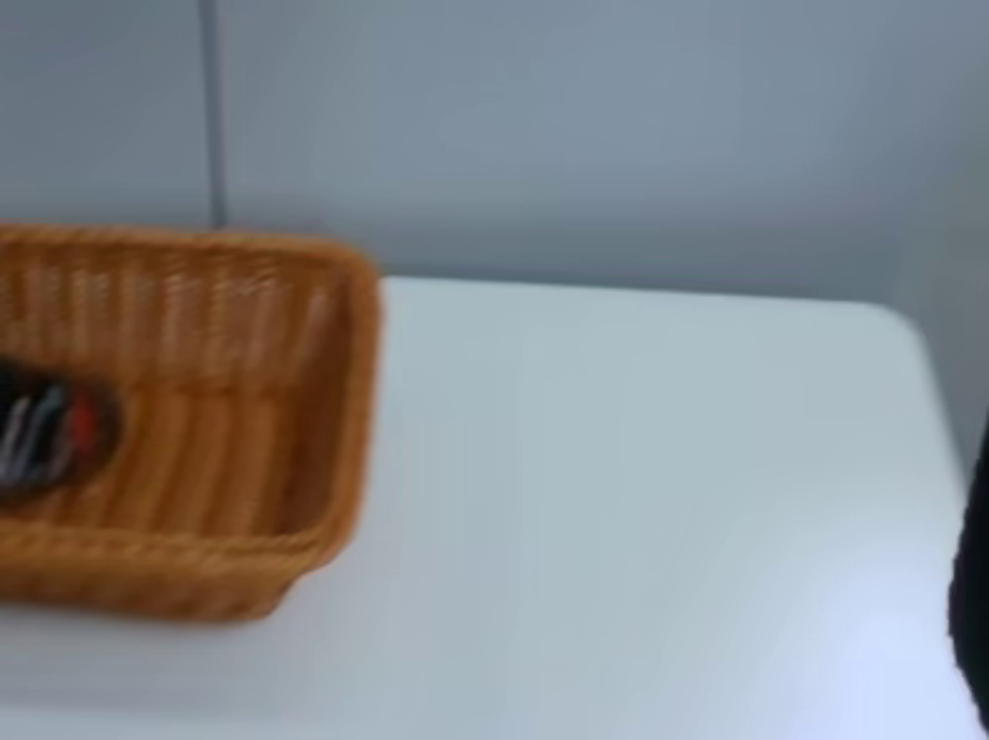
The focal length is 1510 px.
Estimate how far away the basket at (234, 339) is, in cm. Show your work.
True size ~ 17.8 cm
Edges: (27, 598), (51, 230)
Apparent size = sqrt((51 - 27)**2 + (598 - 230)**2) = 369 px
Depth = focal length * true size / apparent size = 1510 * 17.8 / 369 = 72.8 cm
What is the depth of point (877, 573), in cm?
71.6
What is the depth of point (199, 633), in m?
0.69
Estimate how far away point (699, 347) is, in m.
0.83
